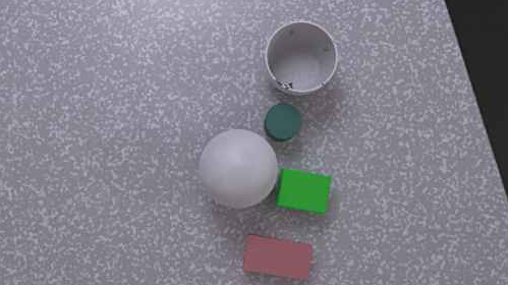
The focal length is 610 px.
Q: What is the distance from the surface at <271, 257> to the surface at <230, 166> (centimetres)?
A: 10 cm
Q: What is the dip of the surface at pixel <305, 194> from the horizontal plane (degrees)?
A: 0°
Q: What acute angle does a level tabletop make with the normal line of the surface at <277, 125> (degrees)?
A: 90°
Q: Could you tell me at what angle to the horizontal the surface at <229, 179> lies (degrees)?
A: 23°
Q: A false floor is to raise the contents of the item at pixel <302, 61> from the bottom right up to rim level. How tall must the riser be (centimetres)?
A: 4 cm
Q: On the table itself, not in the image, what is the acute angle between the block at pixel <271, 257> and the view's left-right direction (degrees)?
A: 9°
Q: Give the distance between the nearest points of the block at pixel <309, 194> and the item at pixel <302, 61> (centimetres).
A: 6 cm
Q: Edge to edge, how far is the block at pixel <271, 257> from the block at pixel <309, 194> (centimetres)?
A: 3 cm
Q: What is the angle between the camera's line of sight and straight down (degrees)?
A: 6°
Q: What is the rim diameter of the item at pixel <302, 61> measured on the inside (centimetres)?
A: 6 cm
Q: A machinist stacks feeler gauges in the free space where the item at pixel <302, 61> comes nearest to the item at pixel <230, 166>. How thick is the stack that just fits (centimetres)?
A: 4 cm
